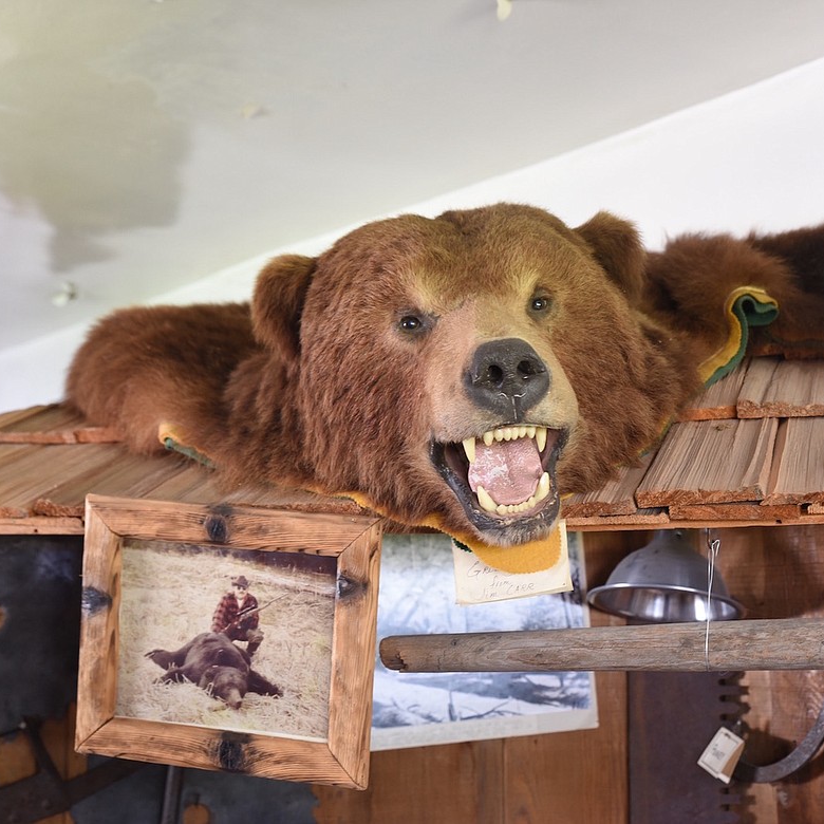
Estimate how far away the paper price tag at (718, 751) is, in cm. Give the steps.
Edges: (738, 735), (711, 776)
Real size ≈ 8.3 cm
Size in pixels = sqrt((738 - 711)^2 + (776 - 735)^2) = 49 px
Focal length ≈ 1100 px
Depth = focal length * real size / size in pixels = 1100 * 8.3 / 49 = 186.3 cm
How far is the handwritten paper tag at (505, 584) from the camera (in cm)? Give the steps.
Edges: (453, 573), (569, 557)
Real size ≈ 15.6 cm
Size in pixels = sqrt((569 - 453)^2 + (573 - 557)^2) = 117 px
Depth = focal length * real size / size in pixels = 1100 * 15.6 / 117 = 146.7 cm
